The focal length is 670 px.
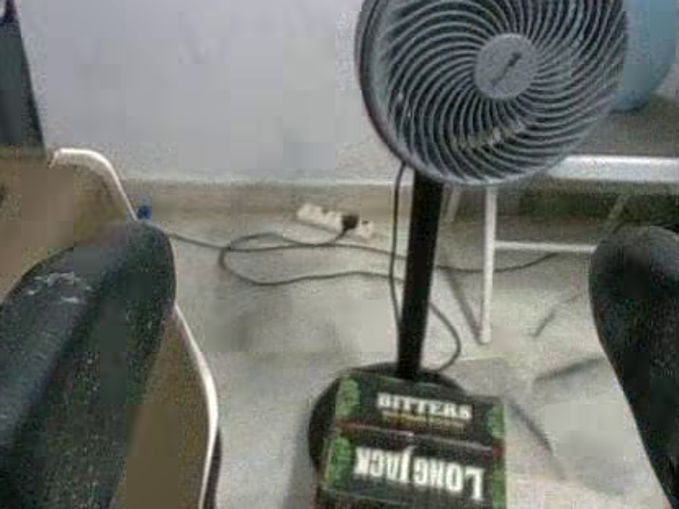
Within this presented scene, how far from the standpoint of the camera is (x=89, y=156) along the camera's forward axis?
1.099ft

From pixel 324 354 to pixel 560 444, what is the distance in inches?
16.20

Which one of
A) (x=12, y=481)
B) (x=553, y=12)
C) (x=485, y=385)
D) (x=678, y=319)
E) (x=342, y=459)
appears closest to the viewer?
(x=12, y=481)

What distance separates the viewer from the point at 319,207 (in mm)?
1505

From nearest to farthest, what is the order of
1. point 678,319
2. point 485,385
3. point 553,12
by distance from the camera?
1. point 678,319
2. point 553,12
3. point 485,385

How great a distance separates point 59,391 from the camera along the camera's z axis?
63 mm

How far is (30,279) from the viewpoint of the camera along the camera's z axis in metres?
0.071

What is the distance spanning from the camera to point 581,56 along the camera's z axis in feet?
2.044

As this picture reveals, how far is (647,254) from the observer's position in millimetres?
90

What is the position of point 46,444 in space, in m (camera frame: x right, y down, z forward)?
(-0.027, 0.017, 0.062)

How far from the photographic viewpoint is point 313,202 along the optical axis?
1502 millimetres

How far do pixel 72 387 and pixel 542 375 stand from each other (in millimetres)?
1196

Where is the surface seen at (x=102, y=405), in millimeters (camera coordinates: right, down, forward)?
(-26, 17, 74)

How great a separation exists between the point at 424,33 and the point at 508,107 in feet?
0.367

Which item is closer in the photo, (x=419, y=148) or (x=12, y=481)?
(x=12, y=481)

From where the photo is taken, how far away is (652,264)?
0.285ft

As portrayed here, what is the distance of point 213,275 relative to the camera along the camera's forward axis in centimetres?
131.9

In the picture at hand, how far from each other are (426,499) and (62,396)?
829 mm

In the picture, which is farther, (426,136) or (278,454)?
(278,454)

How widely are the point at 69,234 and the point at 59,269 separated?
247mm

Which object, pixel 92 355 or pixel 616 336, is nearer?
pixel 92 355

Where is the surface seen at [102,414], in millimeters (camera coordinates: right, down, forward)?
(-26, 18, 74)
